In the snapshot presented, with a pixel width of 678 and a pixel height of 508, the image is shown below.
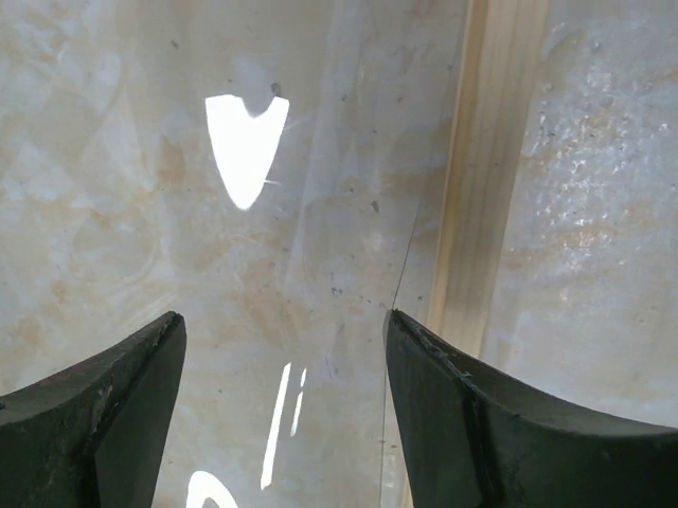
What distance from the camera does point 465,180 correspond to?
0.163 m

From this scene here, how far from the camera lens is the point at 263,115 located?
6.76 inches

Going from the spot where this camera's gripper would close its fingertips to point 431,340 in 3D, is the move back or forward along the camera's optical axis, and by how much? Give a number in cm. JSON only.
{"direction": "back", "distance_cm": 3.1}

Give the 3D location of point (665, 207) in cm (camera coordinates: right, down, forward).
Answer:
(10.1, -1.4, 15.2)

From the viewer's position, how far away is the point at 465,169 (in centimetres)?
16.1

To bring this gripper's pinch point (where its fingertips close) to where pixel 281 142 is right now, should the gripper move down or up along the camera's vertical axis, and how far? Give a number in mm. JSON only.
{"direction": "up", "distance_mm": 64}

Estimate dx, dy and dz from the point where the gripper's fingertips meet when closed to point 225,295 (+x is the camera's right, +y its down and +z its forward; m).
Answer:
(-0.035, -0.002, 0.062)

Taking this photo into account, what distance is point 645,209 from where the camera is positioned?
15.3 centimetres

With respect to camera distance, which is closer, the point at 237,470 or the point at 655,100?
the point at 655,100

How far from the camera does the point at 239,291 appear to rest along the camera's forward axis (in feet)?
0.678

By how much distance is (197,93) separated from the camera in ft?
0.572

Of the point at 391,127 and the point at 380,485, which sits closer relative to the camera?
the point at 391,127

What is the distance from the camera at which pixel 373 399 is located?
21.1 cm

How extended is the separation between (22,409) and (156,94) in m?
0.145

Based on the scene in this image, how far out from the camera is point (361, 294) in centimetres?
19.1

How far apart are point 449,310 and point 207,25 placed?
14.1 centimetres

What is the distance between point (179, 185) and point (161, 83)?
42 mm

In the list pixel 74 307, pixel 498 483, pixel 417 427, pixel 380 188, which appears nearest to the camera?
pixel 498 483

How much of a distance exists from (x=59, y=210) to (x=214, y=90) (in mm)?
109

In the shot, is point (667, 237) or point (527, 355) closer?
point (667, 237)

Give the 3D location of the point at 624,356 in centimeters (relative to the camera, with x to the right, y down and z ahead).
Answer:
(10.2, 3.7, 17.4)

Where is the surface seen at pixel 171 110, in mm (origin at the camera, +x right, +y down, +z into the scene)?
(-68, -58, 180)

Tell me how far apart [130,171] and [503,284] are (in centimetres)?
16.2

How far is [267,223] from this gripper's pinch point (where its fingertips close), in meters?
0.055

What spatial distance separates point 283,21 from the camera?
6.17 inches

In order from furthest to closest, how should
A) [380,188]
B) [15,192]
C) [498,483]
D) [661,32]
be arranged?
[15,192]
[380,188]
[661,32]
[498,483]

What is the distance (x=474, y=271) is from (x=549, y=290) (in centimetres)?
2.7
